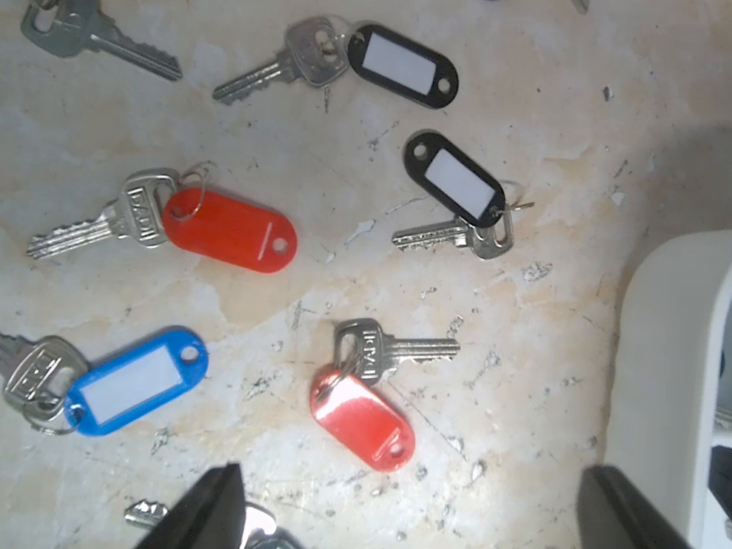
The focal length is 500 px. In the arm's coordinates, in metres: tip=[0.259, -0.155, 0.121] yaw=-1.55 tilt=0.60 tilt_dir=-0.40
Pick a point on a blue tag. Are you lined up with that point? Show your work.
Blue tag: pixel (160, 366)
Spot straight below the gripper: (356, 363)
Gap right in the picture: about -0.070 m
Gap up in the picture: about 0.002 m
Picture right, in the arm's axes = (cos(yaw), sin(yaw)) = (cos(-1.55), sin(-1.55)) = (0.021, -1.000)
Picture up, in the arm's axes = (-sin(yaw), cos(yaw)) = (1.000, 0.021)
Move = gap right * picture right + gap up * picture up = -0.070 * (0.021, -1.000) + 0.002 * (1.000, 0.021) = (0.001, 0.070) m
Goal = tip + move = (0.259, -0.155) + (0.001, 0.070) = (0.260, -0.085) m
Distance to move = sqrt(0.001^2 + 0.070^2) = 0.070 m
Lined up (within 0.02 m)? 0.070 >= 0.02, so no
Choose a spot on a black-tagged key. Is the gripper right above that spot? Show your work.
Black-tagged key: pixel (392, 61)
Spot straight below the gripper: (356, 363)
Gap right in the picture: about 0.013 m
Gap up in the picture: about 0.114 m
Picture right, in the arm's axes = (cos(yaw), sin(yaw)) = (cos(-1.55), sin(-1.55)) = (0.021, -1.000)
Picture up, in the arm's axes = (-sin(yaw), cos(yaw)) = (1.000, 0.021)
Move = gap right * picture right + gap up * picture up = 0.013 * (0.021, -1.000) + 0.114 * (1.000, 0.021) = (0.114, -0.011) m
Goal = tip + move = (0.259, -0.155) + (0.114, -0.011) = (0.373, -0.166) m
Distance to move = sqrt(0.114^2 + (-0.011)^2) = 0.115 m
Lined up (within 0.02 m)? 0.115 >= 0.02, so no
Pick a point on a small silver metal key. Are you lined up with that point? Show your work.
Small silver metal key: pixel (81, 30)
Spot straight below the gripper: (356, 363)
Gap right in the picture: about -0.099 m
Gap up in the picture: about 0.115 m
Picture right, in the arm's axes = (cos(yaw), sin(yaw)) = (cos(-1.55), sin(-1.55)) = (0.021, -1.000)
Picture up, in the arm's axes = (-sin(yaw), cos(yaw)) = (1.000, 0.021)
Move = gap right * picture right + gap up * picture up = -0.099 * (0.021, -1.000) + 0.115 * (1.000, 0.021) = (0.113, 0.101) m
Goal = tip + move = (0.259, -0.155) + (0.113, 0.101) = (0.372, -0.054) m
Distance to move = sqrt(0.113^2 + 0.101^2) = 0.152 m
Lined up (within 0.02 m)? 0.152 >= 0.02, so no
